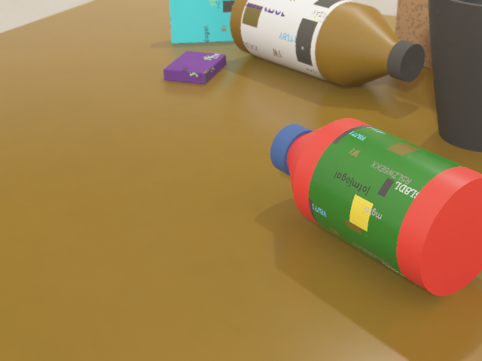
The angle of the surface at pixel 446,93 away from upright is 11°.
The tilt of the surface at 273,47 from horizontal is 75°.
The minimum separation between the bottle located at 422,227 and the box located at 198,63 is 19.9 cm.
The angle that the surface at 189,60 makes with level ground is 0°.
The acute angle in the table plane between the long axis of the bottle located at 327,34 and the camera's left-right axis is 49°.
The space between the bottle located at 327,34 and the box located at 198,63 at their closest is 1.8 cm.
